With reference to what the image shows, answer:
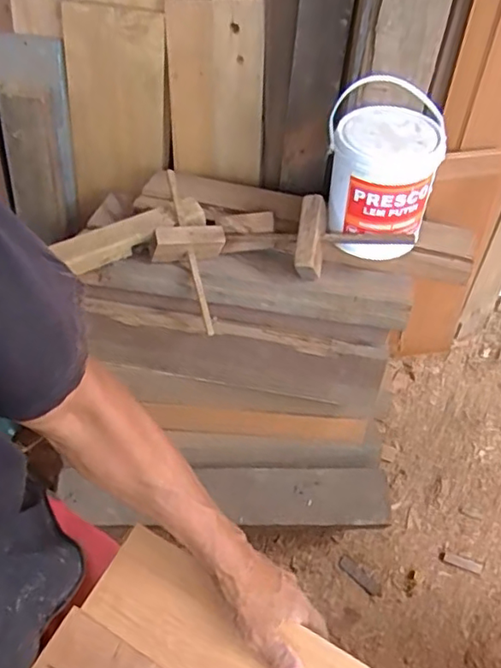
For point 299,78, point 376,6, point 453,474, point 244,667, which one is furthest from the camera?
point 453,474

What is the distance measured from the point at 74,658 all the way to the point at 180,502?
0.689 feet

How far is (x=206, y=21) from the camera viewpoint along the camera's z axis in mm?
1103

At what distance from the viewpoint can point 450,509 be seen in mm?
1349

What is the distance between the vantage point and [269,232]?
1084mm

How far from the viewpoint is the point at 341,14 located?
100.4cm

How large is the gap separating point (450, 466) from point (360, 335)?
1.864 feet

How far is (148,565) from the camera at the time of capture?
61.0 centimetres

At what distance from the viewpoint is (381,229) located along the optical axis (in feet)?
3.29

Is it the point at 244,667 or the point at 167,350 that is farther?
the point at 167,350

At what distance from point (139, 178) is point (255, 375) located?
0.55m

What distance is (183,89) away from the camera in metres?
1.19

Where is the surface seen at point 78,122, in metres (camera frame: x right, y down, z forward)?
(-0.370, -0.454, 1.239)

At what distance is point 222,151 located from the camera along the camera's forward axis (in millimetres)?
1267

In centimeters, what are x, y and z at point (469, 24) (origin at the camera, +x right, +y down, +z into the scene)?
(43.9, -61.9, 116.3)

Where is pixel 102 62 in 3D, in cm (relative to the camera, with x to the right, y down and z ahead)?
(-29.8, -54.4, 116.1)

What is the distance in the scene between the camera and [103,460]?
49.0cm

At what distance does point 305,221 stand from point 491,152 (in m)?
0.41

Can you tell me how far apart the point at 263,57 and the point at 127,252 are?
1.543ft

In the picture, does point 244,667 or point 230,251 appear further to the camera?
point 230,251

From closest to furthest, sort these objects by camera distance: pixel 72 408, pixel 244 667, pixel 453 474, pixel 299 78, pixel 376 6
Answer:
pixel 72 408
pixel 244 667
pixel 376 6
pixel 299 78
pixel 453 474

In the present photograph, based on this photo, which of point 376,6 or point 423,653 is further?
point 423,653

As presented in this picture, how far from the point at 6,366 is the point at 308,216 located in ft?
2.45
